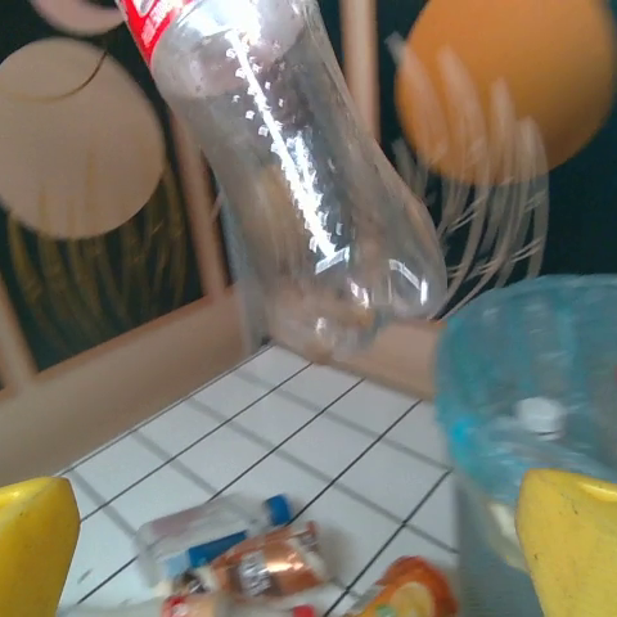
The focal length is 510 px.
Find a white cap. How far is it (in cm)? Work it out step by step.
Position in the image: (541, 414)
Endpoints: (515, 410), (563, 422)
Span in the image = sqrt((563 - 515)^2 + (422 - 410)^2) = 49 px
True span ≈ 3.5 cm
Depth = focal length * true span / span in the image = 510 * 3.5 / 49 = 36.4 cm
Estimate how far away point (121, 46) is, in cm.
69.3
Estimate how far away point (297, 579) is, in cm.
45.6
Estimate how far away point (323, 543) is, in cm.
53.7
